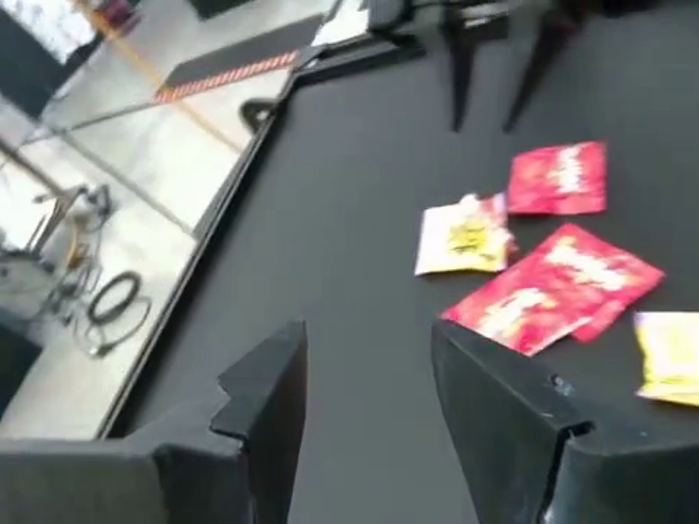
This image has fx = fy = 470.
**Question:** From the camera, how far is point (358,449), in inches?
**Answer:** 14.3 in.

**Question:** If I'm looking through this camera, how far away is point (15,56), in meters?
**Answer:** 4.286 m.

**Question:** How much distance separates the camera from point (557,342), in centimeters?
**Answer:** 34.6 cm.

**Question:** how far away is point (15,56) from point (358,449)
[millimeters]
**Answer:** 5470 mm.

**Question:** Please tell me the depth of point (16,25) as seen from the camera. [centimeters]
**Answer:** 430.0 cm.

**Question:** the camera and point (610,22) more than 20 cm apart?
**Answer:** Yes.

